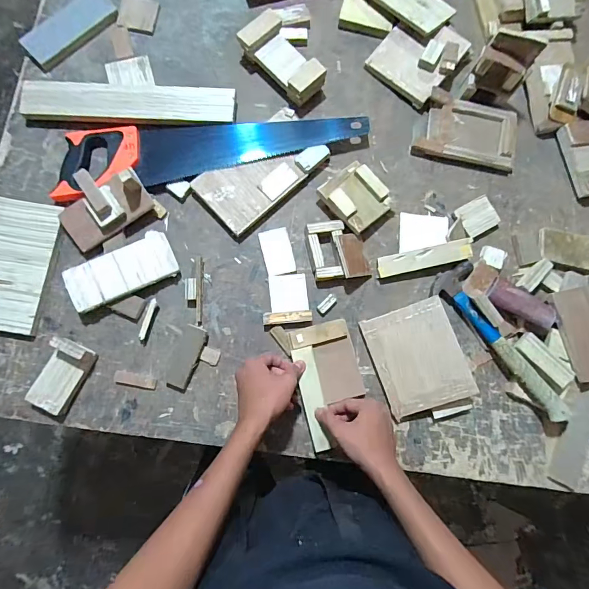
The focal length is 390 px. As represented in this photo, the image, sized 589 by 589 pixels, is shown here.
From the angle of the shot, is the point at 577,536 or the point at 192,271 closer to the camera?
the point at 192,271

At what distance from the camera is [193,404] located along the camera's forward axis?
2.013 ft

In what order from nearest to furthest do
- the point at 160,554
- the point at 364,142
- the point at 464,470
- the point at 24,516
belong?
the point at 160,554, the point at 464,470, the point at 364,142, the point at 24,516

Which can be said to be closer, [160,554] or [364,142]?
[160,554]

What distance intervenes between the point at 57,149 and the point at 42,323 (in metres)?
0.30

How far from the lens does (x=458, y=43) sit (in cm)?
70.7

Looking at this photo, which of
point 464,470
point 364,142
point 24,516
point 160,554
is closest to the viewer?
point 160,554

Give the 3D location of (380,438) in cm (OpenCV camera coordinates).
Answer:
(11.4, 19.2, 52.3)

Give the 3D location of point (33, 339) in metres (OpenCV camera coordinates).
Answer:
(-0.415, 0.072, 0.618)

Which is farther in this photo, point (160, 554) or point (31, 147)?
point (31, 147)

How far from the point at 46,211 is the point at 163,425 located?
1.291ft

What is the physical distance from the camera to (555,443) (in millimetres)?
637

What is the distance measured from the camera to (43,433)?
4.578ft

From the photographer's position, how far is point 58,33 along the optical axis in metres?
0.69

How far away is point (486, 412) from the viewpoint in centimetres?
63.9

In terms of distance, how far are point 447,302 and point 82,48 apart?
787 mm

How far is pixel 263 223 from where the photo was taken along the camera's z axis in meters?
0.67

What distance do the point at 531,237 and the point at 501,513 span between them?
3.897 ft

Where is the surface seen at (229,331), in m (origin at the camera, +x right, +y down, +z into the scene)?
(-0.106, 0.061, 0.636)

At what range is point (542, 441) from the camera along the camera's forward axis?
2.094 ft

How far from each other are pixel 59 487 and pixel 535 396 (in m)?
1.53

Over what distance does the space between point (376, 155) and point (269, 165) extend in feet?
0.64

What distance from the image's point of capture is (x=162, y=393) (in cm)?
61.4
